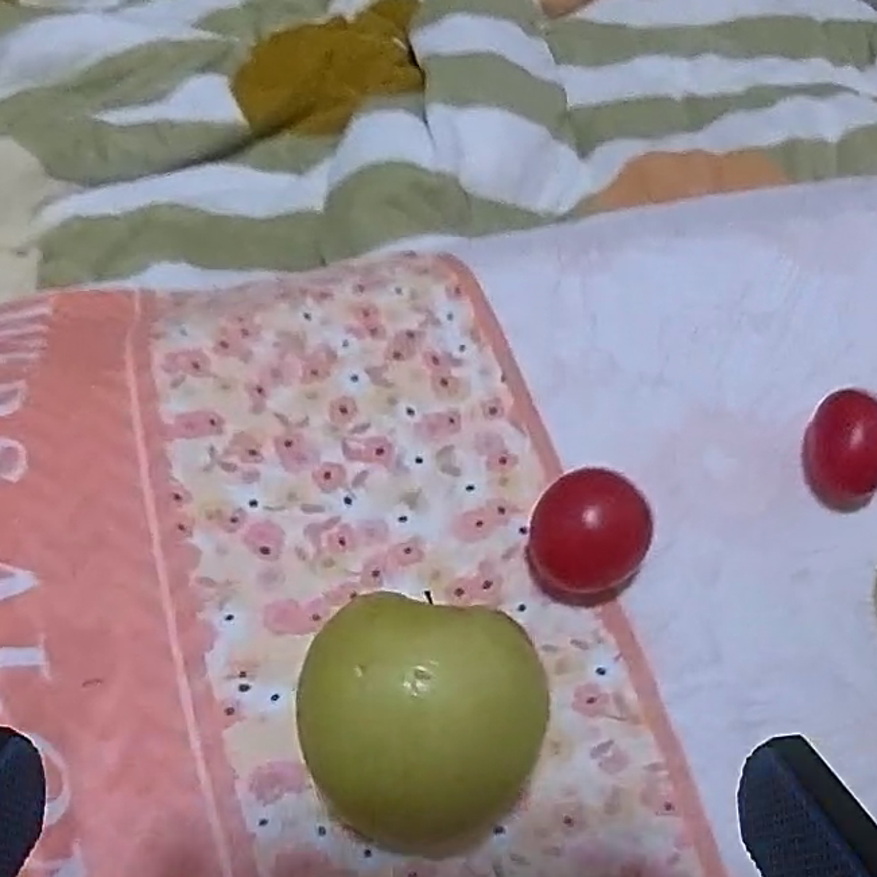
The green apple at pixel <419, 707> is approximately 2.0 inches in width.
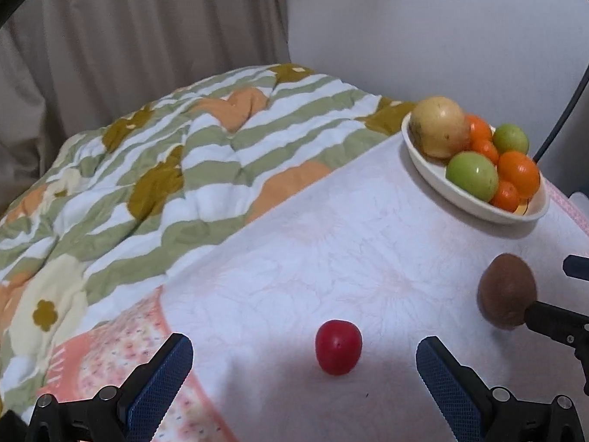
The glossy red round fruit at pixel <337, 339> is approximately 1.1 inches in width.
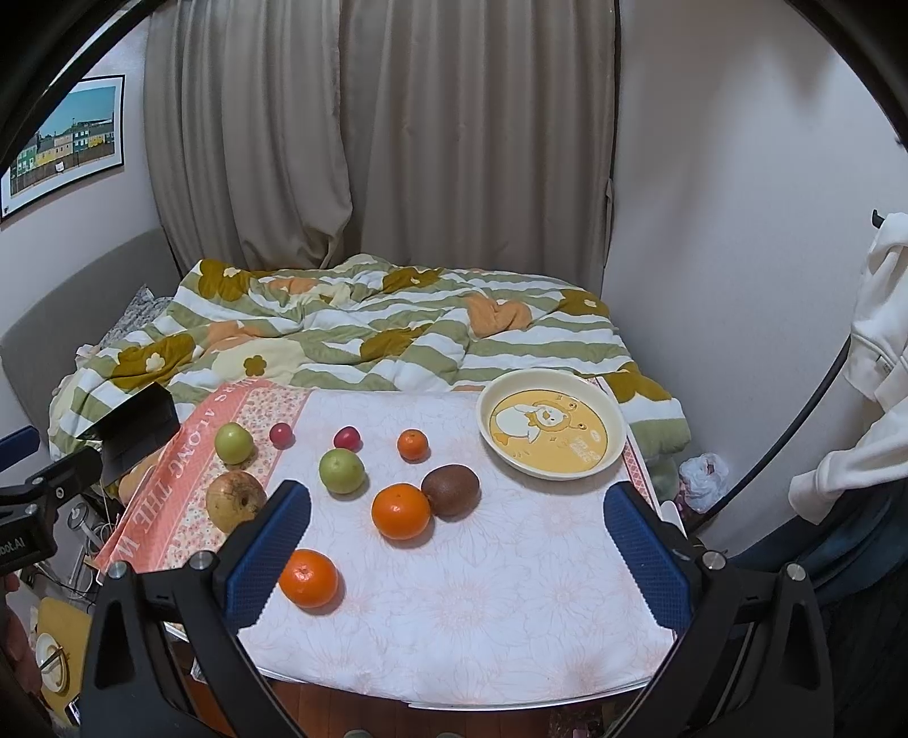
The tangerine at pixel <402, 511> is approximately 2.3 inches in width.
